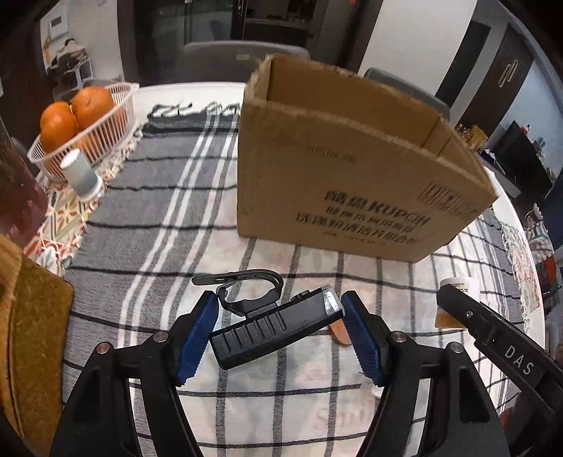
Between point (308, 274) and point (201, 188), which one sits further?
point (201, 188)

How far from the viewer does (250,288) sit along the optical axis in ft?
0.671

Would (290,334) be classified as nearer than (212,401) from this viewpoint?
Yes

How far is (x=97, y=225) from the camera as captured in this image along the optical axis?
0.205 m

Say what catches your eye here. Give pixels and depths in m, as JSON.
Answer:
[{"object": "black clip-on light", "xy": [278, 325], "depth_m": 0.097}, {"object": "cardboard box", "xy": [347, 176], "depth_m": 0.136}, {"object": "checked cloth", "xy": [147, 224], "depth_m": 0.219}]

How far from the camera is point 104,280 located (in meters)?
0.179

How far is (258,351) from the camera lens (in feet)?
0.299

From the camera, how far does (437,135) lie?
20.0 cm

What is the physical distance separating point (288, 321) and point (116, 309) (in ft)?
0.618

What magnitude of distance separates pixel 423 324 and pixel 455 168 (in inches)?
7.52

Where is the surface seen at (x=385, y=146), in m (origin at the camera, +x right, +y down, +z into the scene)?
(0.064, -0.055, 0.109)

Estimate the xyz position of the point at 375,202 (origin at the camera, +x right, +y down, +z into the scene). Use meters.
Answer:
(0.075, -0.028, 0.154)

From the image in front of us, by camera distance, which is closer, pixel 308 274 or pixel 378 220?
pixel 378 220

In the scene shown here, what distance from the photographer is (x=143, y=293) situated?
183mm

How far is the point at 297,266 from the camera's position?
22.3cm

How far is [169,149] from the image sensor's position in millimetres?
282

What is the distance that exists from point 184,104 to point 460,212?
1.625 ft

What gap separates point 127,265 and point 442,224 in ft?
1.061
